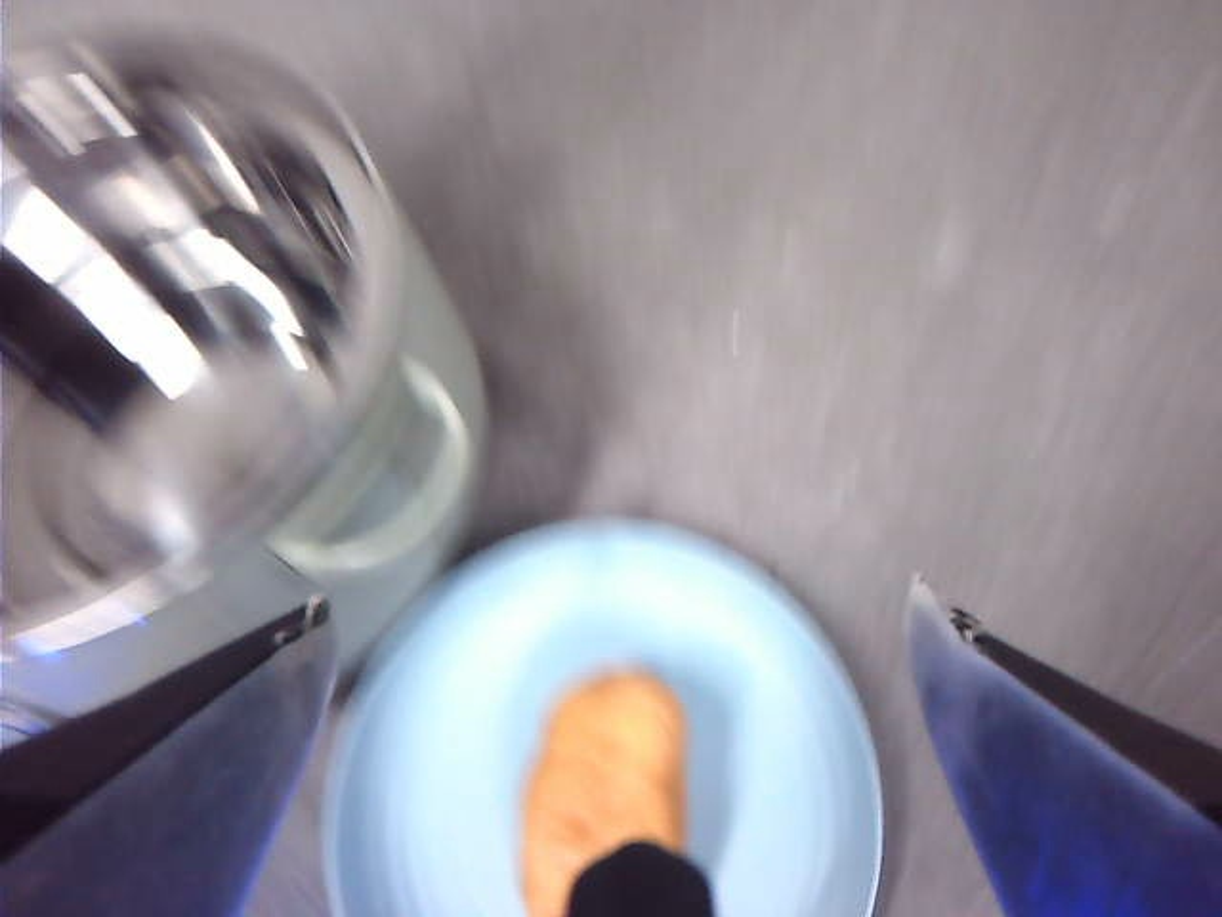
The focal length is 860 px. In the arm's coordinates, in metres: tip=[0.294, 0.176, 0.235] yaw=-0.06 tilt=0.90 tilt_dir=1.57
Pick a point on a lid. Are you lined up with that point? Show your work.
Lid: pixel (201, 325)
Going straight down, the gripper lands at: (655, 796)
Error right in the image ≈ -0.210 m
Error up in the image ≈ 0.207 m
Image right, in the arm's axes = (cos(yaw), sin(yaw)) = (cos(-0.06), sin(-0.06)) = (0.998, -0.060)
Image up, in the arm's axes = (-sin(yaw), cos(yaw)) = (0.060, 0.998)
Move = error right * image right + error up * image up = -0.210 * (0.998, -0.060) + 0.207 * (0.060, 0.998) = (-0.197, 0.219) m
New position = tip + move = (0.294, 0.176) + (-0.197, 0.219) = (0.097, 0.395) m
Distance to move = sqrt((-0.197)^2 + 0.219^2) = 0.295 m
Lined up (within 0.02 m)? 0.295 >= 0.02, so no
